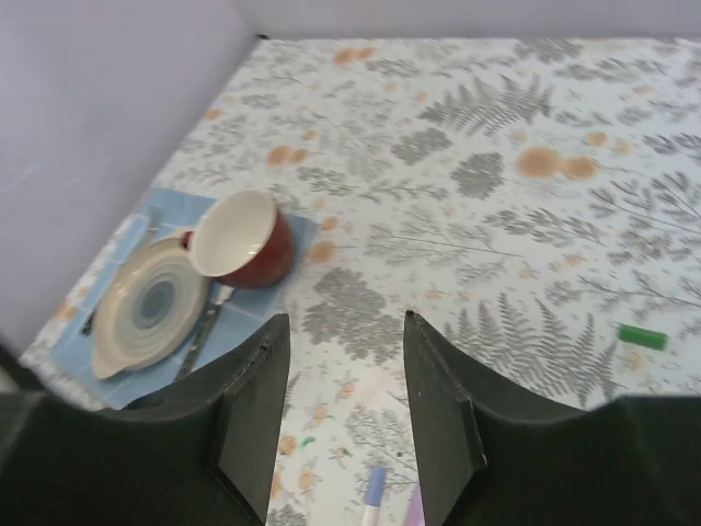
With pixel columns counted from the left edge, is the centre column minus the red-brown cup's column negative or positive? positive
From the viewpoint of someone looking out from the camera, is the red-brown cup on their left or right? left
